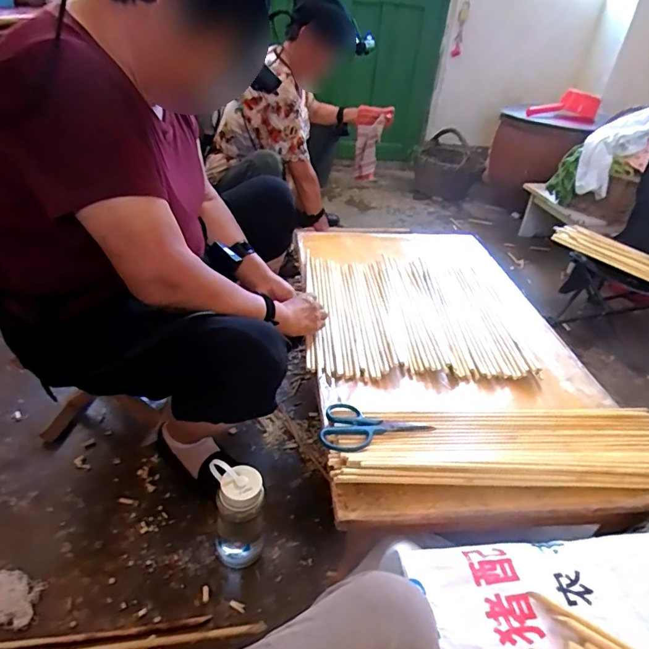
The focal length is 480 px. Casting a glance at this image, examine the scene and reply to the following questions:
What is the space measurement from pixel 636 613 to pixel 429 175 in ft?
6.102

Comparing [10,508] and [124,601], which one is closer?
[124,601]

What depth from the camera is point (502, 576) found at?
0.524 m

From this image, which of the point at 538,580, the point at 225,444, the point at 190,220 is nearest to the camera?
the point at 538,580

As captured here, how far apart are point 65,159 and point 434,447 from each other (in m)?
0.646

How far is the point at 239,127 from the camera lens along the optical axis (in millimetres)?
1433

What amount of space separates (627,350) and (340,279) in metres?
0.842

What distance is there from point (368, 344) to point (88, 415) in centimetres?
63.0

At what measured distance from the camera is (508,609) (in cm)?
49.8

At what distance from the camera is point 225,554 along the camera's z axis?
2.658 feet

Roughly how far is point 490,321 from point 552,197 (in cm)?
89.0

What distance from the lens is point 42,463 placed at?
0.943 meters

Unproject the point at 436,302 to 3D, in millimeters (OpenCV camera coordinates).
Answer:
(249, -49, 1056)

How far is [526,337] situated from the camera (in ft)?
3.173

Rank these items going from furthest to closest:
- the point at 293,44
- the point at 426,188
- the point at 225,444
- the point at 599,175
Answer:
the point at 426,188, the point at 599,175, the point at 293,44, the point at 225,444

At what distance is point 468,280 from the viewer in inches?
43.90

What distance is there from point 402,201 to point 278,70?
0.888 metres

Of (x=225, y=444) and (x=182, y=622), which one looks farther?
(x=225, y=444)

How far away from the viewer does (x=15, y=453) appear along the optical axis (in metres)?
0.957

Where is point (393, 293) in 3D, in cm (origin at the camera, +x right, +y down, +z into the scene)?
(15.5, -6.9, 106.7)

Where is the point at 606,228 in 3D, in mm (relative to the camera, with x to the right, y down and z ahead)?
(901, -307, 1519)

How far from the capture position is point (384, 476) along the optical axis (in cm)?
65.1

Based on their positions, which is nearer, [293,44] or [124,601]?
[124,601]
